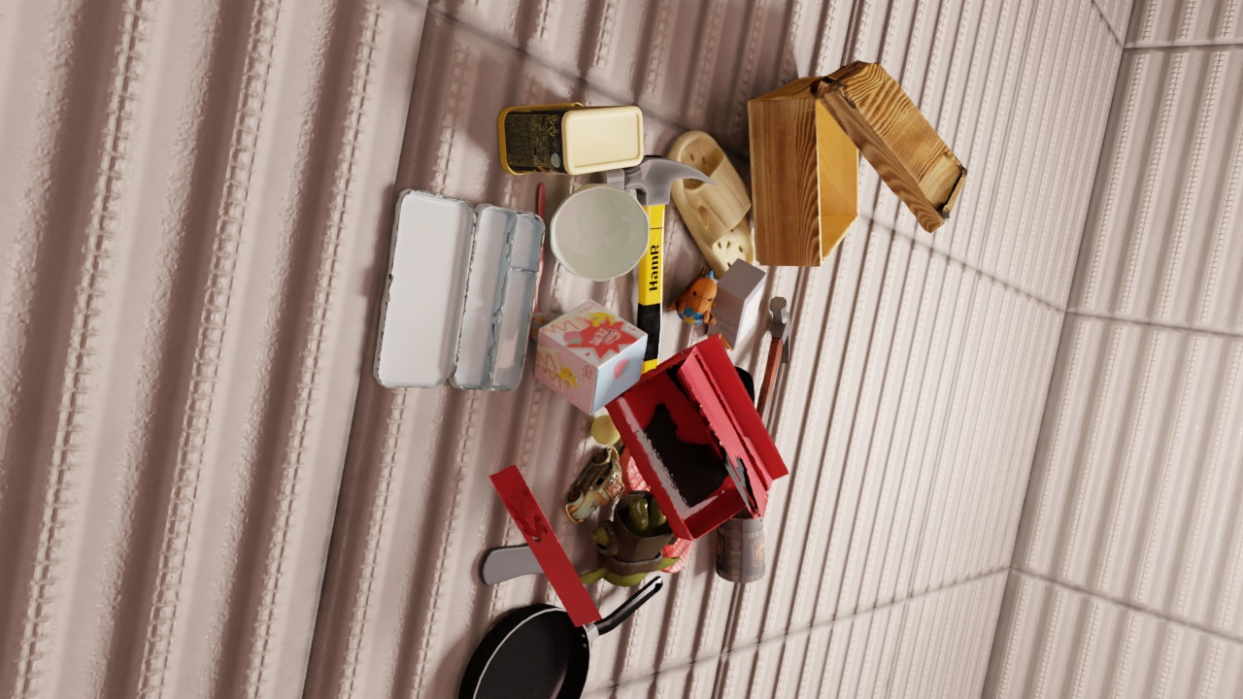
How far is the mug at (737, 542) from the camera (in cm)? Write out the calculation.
Edges: (744, 510), (744, 583)
Real span parallel to the image plane ≈ 11.9 cm
Apparent span = 583 - 510 = 73 px
Focal length ≈ 890 px
Depth = focal length · real span / apparent span = 890 · 11.9 / 73 = 145.1 cm
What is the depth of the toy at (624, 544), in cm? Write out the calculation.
Edges: (592, 539), (675, 539)
Real span parallel to the image plane ≈ 11.2 cm
Apparent span = 675 - 592 = 83 px
Depth = focal length · real span / apparent span = 890 · 11.2 / 83 = 120.1 cm
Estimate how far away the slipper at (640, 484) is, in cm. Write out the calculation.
Edges: (624, 448), (680, 571)
Real span parallel to the image plane ≈ 19.4 cm
Apparent span = √((680 - 624)² + (571 - 448)²) = 135 px
Depth = focal length · real span / apparent span = 890 · 19.4 / 135 = 127.9 cm
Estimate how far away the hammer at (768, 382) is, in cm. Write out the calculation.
Edges: (777, 295), (772, 476)
Real span parallel to the image plane ≈ 27.9 cm
Apparent span = √((777 - 772)² + (476 - 295)²) = 181 px
Depth = focal length · real span / apparent span = 890 · 27.9 / 181 = 137.2 cm
